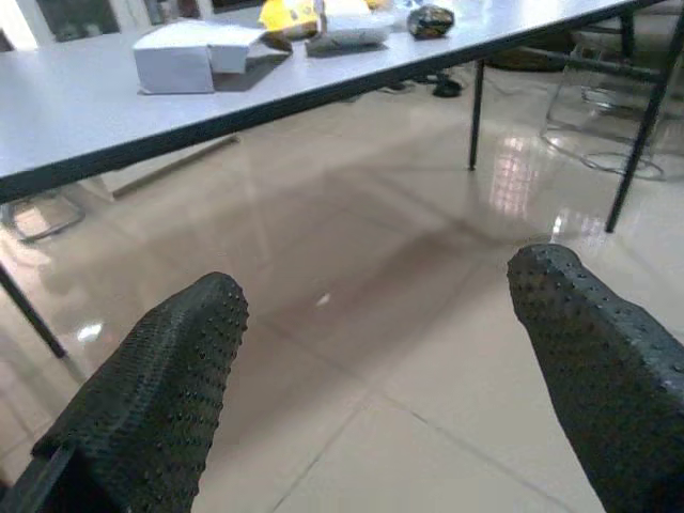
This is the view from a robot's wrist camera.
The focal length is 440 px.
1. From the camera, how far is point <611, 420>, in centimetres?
6.6 centimetres
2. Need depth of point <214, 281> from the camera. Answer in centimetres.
9.4 centimetres
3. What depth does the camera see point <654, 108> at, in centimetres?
102.3 centimetres
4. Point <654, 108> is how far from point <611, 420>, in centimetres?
123.7 centimetres
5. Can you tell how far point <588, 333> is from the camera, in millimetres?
73 millimetres
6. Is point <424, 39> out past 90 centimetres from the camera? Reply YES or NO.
NO
